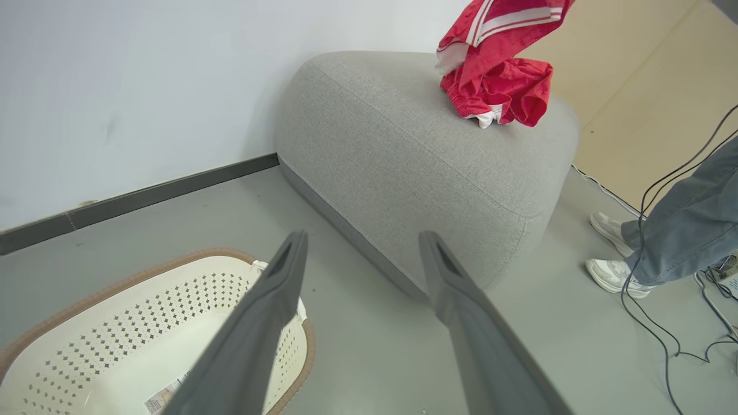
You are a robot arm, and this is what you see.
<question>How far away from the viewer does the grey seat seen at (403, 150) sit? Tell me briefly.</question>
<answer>Somewhere near 451 millimeters.</answer>
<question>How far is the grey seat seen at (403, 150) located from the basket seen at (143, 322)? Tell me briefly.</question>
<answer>Around 441 millimeters, point to point.</answer>
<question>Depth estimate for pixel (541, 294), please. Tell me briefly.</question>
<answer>It's 767 millimeters away.</answer>
